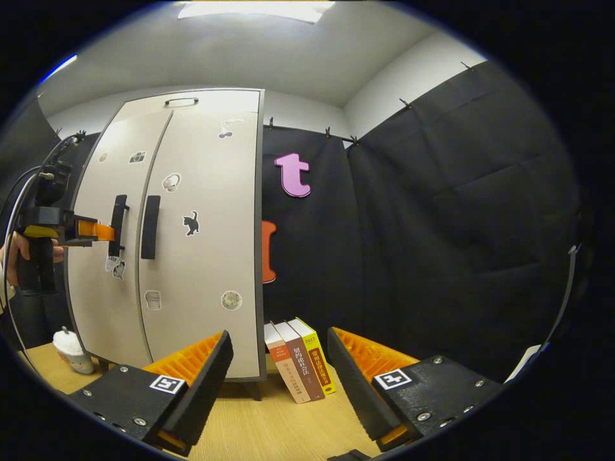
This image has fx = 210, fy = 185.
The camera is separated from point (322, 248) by 101 centimeters.
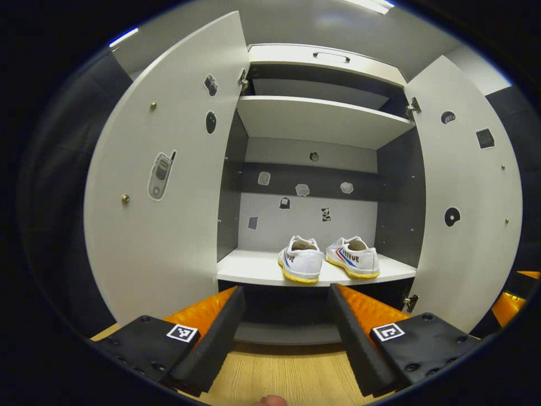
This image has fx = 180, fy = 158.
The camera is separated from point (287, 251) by 36 centimeters.
